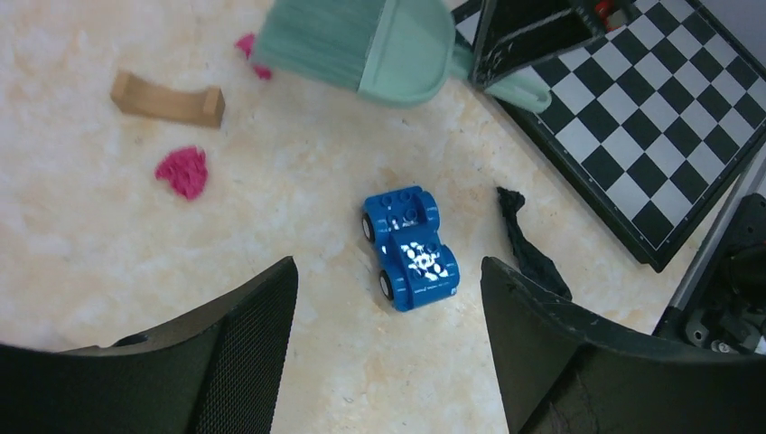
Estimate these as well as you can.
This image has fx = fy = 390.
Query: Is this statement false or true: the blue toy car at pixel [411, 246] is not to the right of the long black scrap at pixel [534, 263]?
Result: true
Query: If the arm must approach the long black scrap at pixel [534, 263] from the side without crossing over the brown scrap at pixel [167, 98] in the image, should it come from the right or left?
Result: right
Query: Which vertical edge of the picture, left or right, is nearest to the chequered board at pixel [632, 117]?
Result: right
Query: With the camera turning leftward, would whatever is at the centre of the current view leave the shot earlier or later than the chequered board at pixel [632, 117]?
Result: later
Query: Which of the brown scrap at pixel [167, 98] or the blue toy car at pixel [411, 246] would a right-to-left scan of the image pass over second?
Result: the brown scrap
